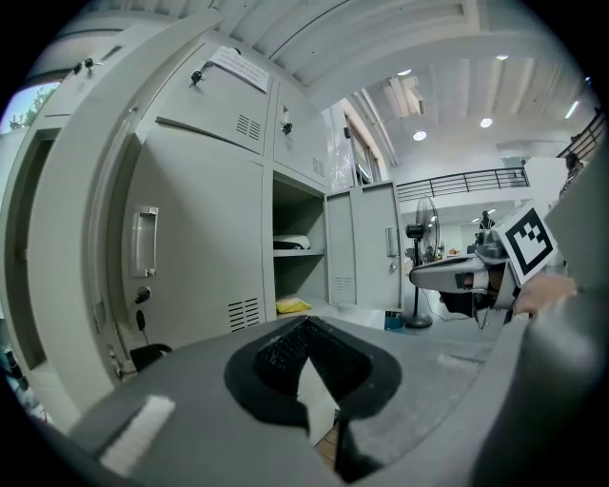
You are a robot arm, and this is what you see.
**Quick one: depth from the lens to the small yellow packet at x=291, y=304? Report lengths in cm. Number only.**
44.6

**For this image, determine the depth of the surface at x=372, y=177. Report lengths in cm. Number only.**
409.8

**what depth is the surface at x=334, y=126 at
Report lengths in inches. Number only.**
66.2

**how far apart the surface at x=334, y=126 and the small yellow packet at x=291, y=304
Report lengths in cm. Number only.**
231.1

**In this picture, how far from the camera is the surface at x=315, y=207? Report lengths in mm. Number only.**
613

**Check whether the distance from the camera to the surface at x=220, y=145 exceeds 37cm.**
no

